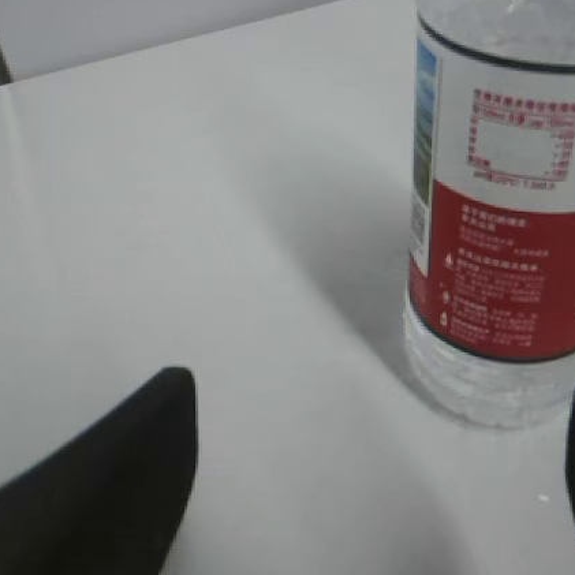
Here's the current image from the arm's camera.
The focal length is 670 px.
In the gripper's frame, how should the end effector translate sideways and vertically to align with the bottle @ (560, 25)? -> 0.031 m to the right; 0.066 m up.
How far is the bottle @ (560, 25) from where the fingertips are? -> 0.079 m.
